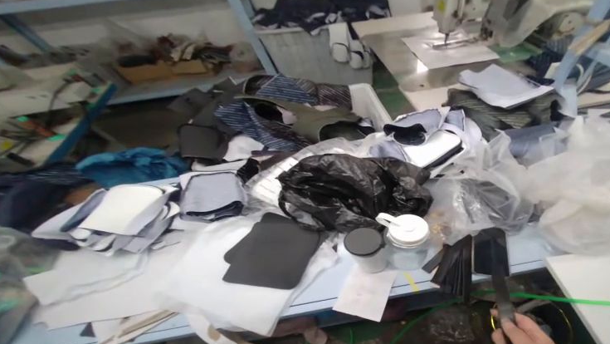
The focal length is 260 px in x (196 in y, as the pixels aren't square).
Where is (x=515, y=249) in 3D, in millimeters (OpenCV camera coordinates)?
(463, 224, 466)

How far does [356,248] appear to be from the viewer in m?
0.405

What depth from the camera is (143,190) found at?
0.799 metres

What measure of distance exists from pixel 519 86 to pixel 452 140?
0.792ft

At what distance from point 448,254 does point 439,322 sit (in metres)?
0.770

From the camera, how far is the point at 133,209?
749 mm

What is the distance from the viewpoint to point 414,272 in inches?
19.63

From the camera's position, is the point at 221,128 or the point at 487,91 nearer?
the point at 487,91

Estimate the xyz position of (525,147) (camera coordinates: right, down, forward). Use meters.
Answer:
(0.514, -0.086, 0.530)

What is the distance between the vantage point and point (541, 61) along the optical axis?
81.5cm

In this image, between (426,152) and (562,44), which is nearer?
(426,152)

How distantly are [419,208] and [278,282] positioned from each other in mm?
374

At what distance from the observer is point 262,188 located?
734mm

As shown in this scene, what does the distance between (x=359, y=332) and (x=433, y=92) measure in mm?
1342

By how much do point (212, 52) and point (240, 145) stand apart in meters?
2.798

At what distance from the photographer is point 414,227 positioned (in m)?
0.393

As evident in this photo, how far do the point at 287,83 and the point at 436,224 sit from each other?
0.977 m

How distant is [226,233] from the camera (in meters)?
0.731

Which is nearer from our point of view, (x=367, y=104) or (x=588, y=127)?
(x=588, y=127)

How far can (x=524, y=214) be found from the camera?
1.525ft

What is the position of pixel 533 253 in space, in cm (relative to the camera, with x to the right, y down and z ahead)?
(48.8, 22.9, 43.9)
